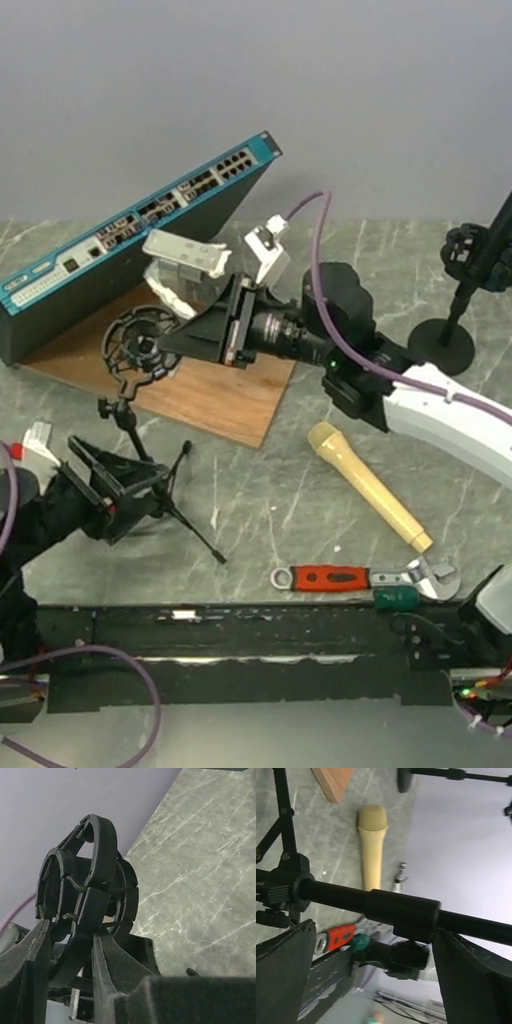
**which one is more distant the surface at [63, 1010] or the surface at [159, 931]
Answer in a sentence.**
Comparing the surface at [63, 1010] with the surface at [159, 931], the object at greater depth is the surface at [63, 1010].

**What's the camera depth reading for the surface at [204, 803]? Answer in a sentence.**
The range from the camera to the surface at [204, 803] is 20.9 inches.

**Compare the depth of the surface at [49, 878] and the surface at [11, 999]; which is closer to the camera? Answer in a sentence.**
Depth-wise, of the surface at [49, 878] and the surface at [11, 999], the nearer is the surface at [11, 999].

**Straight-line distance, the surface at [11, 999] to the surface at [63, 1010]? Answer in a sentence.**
The surface at [11, 999] and the surface at [63, 1010] sit about 27.7 inches from each other.

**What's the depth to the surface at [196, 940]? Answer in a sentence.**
Looking through the camera, the surface at [196, 940] is about 18.3 inches away.

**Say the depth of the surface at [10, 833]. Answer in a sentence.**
Looking through the camera, the surface at [10, 833] is about 23.5 inches away.

